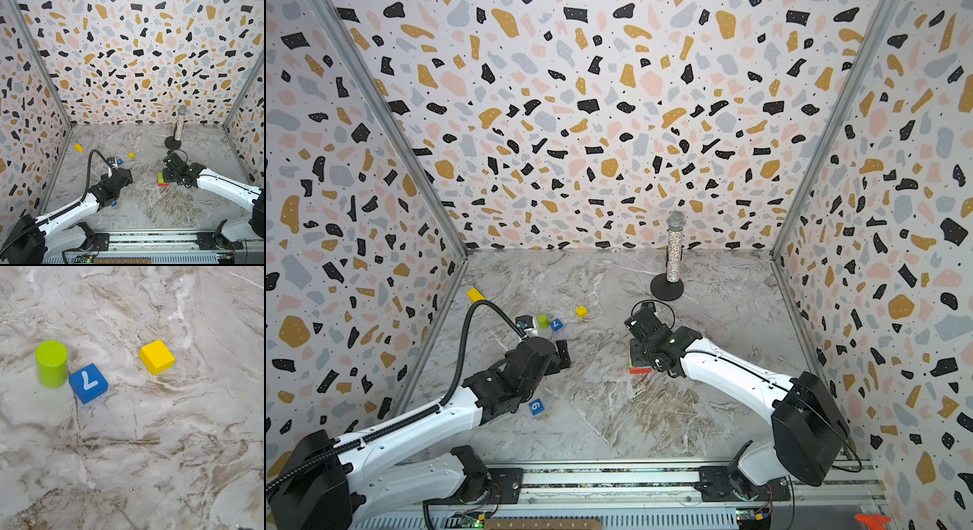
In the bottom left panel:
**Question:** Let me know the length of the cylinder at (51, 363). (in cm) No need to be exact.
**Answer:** Looks like 4 cm.

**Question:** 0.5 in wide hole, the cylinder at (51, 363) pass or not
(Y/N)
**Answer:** N

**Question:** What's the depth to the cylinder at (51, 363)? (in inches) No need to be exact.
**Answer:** 9 in.

